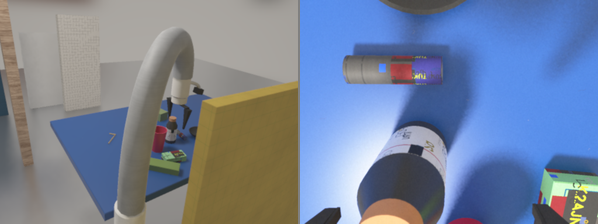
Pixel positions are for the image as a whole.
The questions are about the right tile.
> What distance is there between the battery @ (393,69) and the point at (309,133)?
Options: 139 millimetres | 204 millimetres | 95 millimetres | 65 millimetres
95 millimetres
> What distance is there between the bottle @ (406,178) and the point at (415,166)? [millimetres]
10 millimetres.
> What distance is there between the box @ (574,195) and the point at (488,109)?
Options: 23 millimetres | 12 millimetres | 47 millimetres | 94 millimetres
94 millimetres
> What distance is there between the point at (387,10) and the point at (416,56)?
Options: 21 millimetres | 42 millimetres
42 millimetres
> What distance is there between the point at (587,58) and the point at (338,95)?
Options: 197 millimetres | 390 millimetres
197 millimetres
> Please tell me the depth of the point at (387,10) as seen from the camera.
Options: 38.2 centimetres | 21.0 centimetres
21.0 centimetres
